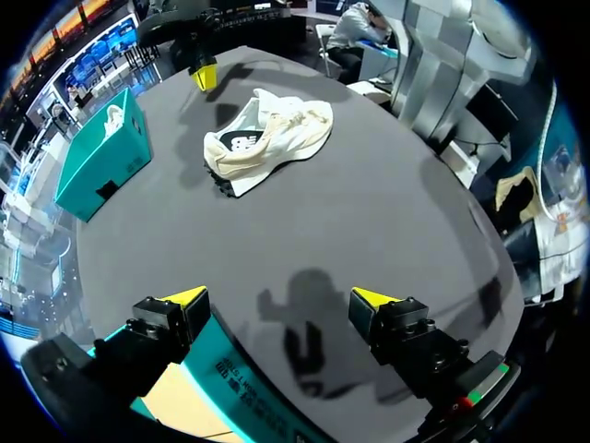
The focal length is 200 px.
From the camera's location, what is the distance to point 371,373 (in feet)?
0.721

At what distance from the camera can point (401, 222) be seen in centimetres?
31.6

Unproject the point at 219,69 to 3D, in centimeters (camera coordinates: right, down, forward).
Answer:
(-28.8, -63.2, 59.6)

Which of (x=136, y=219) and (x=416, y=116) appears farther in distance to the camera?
(x=416, y=116)

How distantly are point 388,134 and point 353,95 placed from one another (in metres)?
0.181

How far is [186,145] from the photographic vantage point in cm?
41.1

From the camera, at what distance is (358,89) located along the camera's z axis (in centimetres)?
84.0

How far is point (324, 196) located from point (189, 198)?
0.849ft

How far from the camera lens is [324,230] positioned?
31.6cm

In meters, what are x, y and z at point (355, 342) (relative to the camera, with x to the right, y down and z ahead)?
(0.102, 0.186, 0.244)

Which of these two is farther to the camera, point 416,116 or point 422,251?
point 416,116

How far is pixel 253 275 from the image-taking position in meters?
0.292

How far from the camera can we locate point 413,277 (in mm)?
277

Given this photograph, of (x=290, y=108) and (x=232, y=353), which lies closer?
(x=232, y=353)

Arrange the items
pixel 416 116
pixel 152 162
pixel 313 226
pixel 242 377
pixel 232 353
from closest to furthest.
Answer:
pixel 242 377 → pixel 232 353 → pixel 313 226 → pixel 152 162 → pixel 416 116

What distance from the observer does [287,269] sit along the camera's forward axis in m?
0.294

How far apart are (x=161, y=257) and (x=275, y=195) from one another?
0.244 meters

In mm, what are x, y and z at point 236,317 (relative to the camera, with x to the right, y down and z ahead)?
(-80, 147, 266)

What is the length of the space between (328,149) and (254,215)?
20.4 centimetres

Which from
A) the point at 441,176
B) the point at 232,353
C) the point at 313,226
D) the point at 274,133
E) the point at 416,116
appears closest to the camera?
the point at 232,353

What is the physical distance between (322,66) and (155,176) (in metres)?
2.010

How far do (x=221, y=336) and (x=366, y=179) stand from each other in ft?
1.210

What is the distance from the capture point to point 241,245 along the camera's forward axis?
311mm
